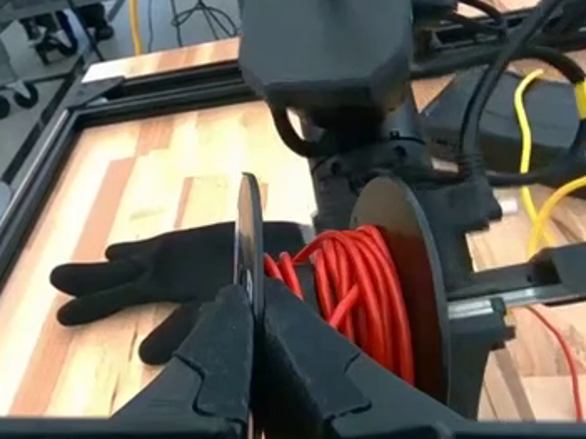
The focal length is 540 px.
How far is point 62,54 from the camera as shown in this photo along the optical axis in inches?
110.27

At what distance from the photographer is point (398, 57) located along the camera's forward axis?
18.6cm

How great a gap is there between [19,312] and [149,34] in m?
2.155

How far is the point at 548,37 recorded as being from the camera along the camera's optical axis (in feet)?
1.831

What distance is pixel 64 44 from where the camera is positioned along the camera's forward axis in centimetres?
276.6

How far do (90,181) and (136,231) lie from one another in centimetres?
10.6

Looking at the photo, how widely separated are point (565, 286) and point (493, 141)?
0.224 metres

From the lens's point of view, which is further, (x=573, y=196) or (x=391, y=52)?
(x=573, y=196)

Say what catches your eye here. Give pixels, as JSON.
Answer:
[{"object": "reel", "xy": [411, 294]}]

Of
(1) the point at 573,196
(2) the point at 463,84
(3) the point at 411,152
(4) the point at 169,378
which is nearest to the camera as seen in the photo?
(4) the point at 169,378

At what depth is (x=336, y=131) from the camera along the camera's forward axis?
0.236m

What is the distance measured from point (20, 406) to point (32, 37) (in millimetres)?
2913

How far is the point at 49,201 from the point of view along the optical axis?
502 mm

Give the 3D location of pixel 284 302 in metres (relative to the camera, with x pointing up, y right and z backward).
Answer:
(-0.014, -0.002, -0.093)

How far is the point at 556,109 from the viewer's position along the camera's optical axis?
43.1 cm

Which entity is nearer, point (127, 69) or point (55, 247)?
point (55, 247)

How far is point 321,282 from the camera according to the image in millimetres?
170

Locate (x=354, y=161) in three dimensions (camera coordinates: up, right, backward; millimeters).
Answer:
(26, 26, -248)
